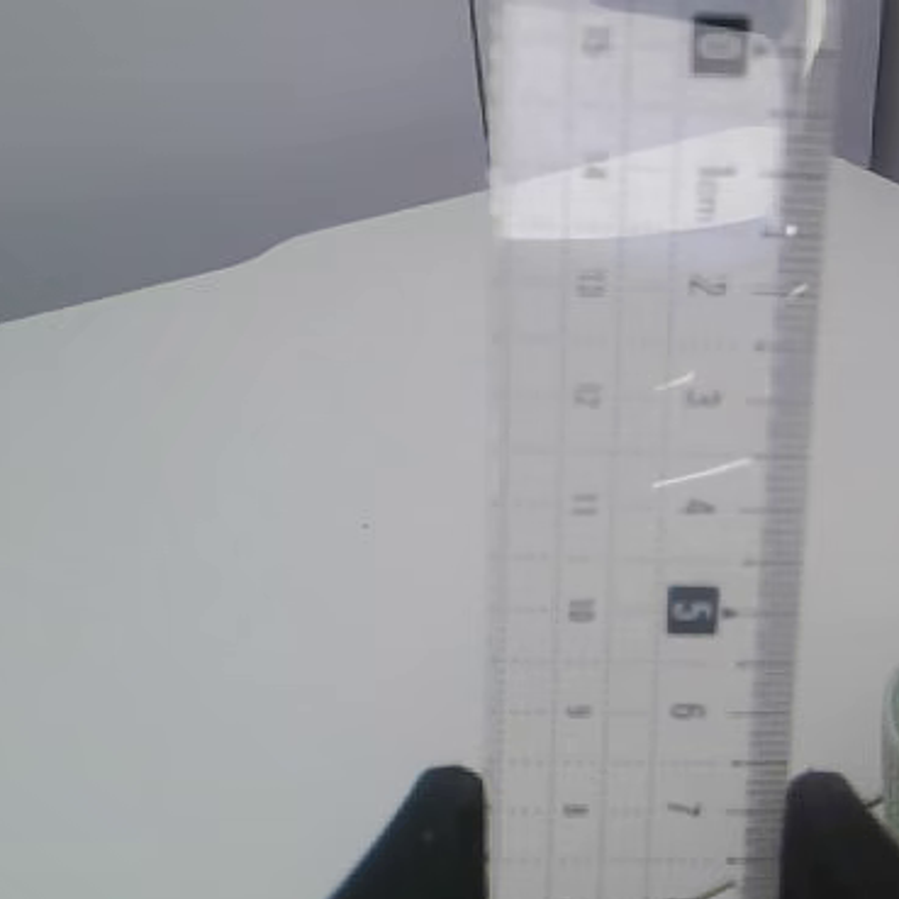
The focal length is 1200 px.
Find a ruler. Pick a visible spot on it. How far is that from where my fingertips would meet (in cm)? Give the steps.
Where the fingertips would meet: at (635, 859), depth ~ 12.0 cm
Ruler: at (661, 127), depth ~ 10.7 cm
Ahead = object depth - fingertip depth = 10.7 - 12.0 = -1.3 cm
Right of the fingertips ~ 0.2 cm
Down from the fingertips ~ -6.9 cm
Distance = sqrt(ahead**2 + right**2 + down**2) = sqrt((-1.3)**2 + 0.2**2 + (-6.9)**2) = 7.0 cm
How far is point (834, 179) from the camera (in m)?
0.886
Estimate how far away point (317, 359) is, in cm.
69.5
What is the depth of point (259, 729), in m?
0.456
